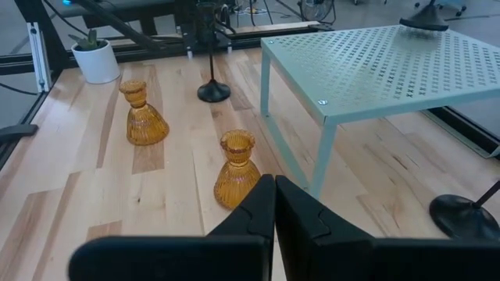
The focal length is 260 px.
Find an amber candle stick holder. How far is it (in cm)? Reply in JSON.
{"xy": [238, 178], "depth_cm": 30.7}
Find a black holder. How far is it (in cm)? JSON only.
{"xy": [461, 217], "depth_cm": 29.4}
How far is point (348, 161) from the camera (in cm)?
38.5
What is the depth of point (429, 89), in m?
0.27
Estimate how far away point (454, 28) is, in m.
3.38
